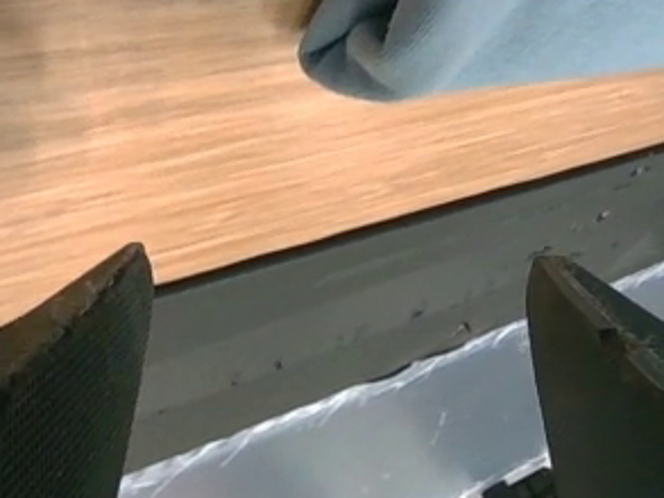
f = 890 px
[request] What is the distance between the spot at (533,207) and the spot at (343,245), measured point to point?
A. 4.2 cm
B. 2.1 cm
C. 1.1 cm
D. 8.4 cm
[reply] D. 8.4 cm
[request] Depth of the spot at (150,476) from the viewer?
A. 31.2 cm
B. 63.5 cm
[reply] A. 31.2 cm
[request] What's the camera's distance to the spot at (613,413)?
A. 5.8 cm
B. 10.4 cm
C. 3.2 cm
D. 1.8 cm
[reply] B. 10.4 cm
[request] what depth is the spot at (533,207) at
A. 64.9 cm
B. 13.7 cm
C. 29.8 cm
[reply] C. 29.8 cm
[request] Which object has the greater depth, the spot at (343,245) or the spot at (1,232)?
A. the spot at (1,232)
B. the spot at (343,245)
[reply] B. the spot at (343,245)
[request] Any idea how far the spot at (1,232) is from the spot at (150,476)?
A. 171.5 cm
B. 78.4 cm
C. 16.4 cm
D. 35.8 cm
[reply] C. 16.4 cm
[request] How far into the scene is the spot at (12,227), counting from the camera?
A. 10.9 cm
B. 4.4 cm
C. 17.1 cm
D. 6.9 cm
[reply] C. 17.1 cm
